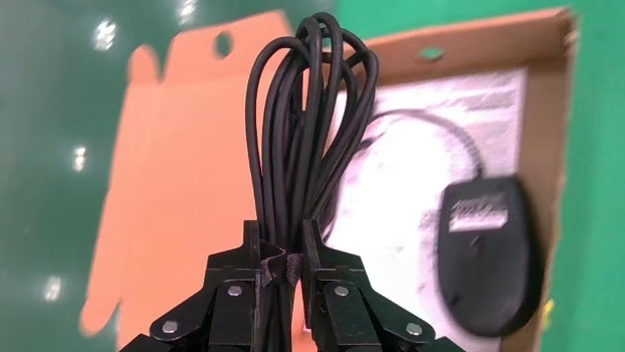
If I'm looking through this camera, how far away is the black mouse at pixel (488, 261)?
~26.7 cm

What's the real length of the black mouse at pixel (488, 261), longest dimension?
~9.9 cm

